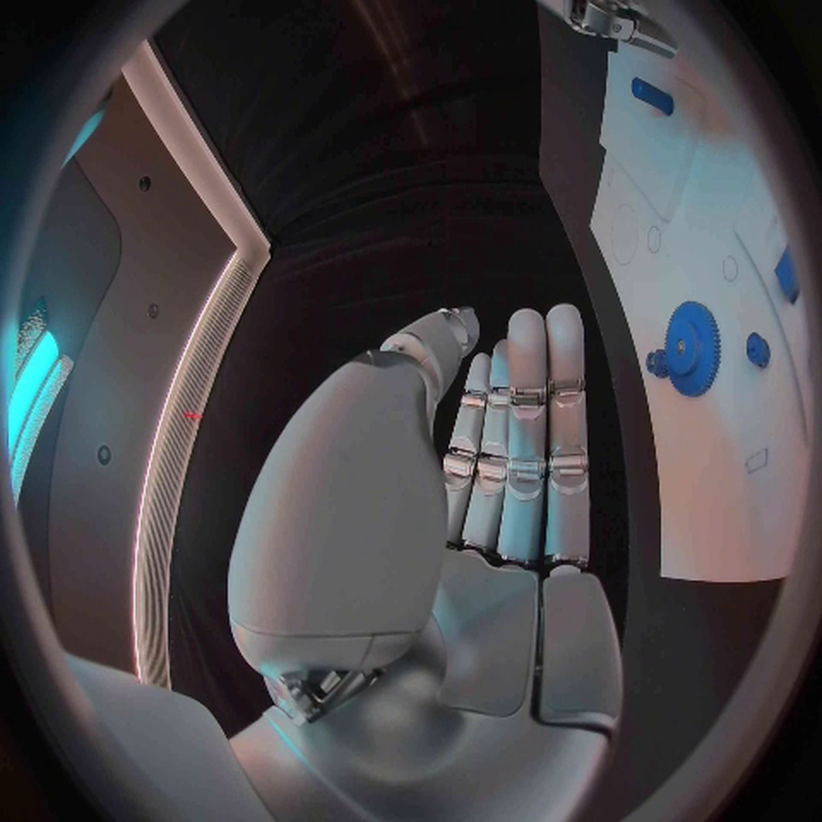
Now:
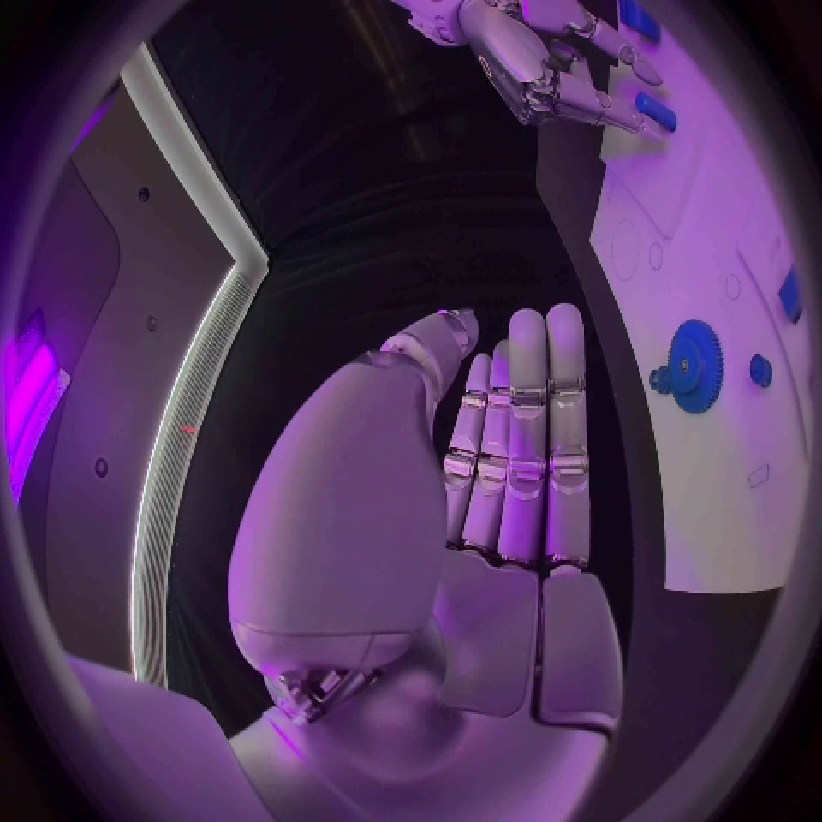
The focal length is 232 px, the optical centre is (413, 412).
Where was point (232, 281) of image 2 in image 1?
[233, 268]
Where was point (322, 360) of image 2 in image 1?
[323, 345]
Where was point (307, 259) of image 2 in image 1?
[308, 245]
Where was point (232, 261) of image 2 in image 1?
[233, 247]
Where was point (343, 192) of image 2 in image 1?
[344, 178]
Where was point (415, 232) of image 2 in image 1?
[416, 218]
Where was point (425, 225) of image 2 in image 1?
[427, 211]
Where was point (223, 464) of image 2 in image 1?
[225, 450]
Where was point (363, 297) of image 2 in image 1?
[364, 282]
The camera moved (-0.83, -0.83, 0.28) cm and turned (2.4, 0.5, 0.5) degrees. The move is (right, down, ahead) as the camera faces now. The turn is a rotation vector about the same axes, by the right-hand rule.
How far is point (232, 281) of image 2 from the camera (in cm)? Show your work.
Match in image 1: (233, 268)
Lens distortion: too large to triangulate
Depth ≈ 110.7 cm
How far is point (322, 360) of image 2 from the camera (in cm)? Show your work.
Match in image 1: (323, 345)
Lens distortion: too large to triangulate
Depth ≈ 85.2 cm
